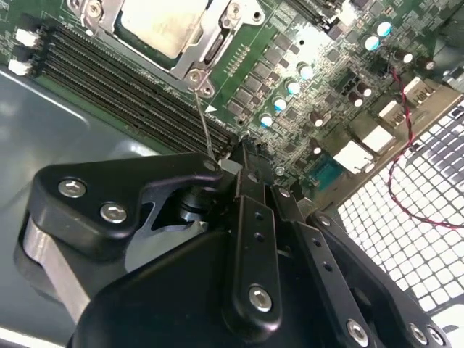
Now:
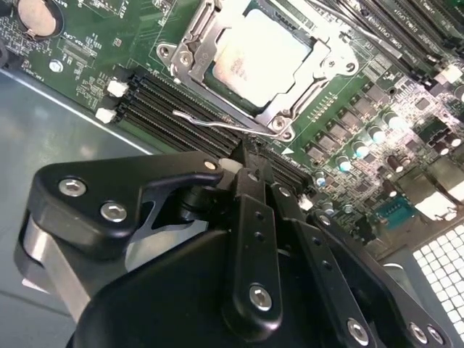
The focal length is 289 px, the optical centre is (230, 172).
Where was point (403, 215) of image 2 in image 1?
[332, 174]
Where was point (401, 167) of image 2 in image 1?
[320, 121]
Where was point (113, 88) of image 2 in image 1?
[23, 38]
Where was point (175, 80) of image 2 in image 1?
[88, 32]
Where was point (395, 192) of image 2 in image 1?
[319, 149]
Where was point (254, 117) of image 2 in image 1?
[169, 71]
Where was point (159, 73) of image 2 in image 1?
[73, 27]
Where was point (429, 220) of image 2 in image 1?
[352, 175]
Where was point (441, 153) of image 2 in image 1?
[356, 104]
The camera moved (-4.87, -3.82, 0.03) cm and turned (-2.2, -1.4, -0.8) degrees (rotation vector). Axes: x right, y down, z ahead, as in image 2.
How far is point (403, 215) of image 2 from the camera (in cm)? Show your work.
In image 1: (332, 174)
Lens distortion: small
With the camera's turn undone = (332, 174) rotated by (2.2, 1.4, 0.8) degrees = (340, 164)
Parallax in x = 340 − 403 = -63 px
Pixels from centre = 340 − 230 = 110 px
Depth = (focal length × move right − pixels from centre × move ahead) / parallax = (289 × (-4.87) − 110 × 0.03) / (-63) = (-1407.43 − 3.3) / (-63) = -1410.73 / (-63) = 22.4 cm
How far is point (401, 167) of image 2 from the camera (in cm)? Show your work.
In image 1: (320, 121)
Lens distortion: small
With the camera's turn undone = (320, 121) rotated by (2.2, 1.4, 0.8) degrees = (329, 110)
Parallax in x = 329 − 401 = -72 px
Pixels from centre = 329 − 230 = 99 px
Depth = (focal length × move right − pixels from centre × move ahead) / parallax = (289 × (-4.87) − 99 × 0.03) / (-72) = (-1407.43 − 2.97) / (-72) = -1410.4 / (-72) = 19.6 cm
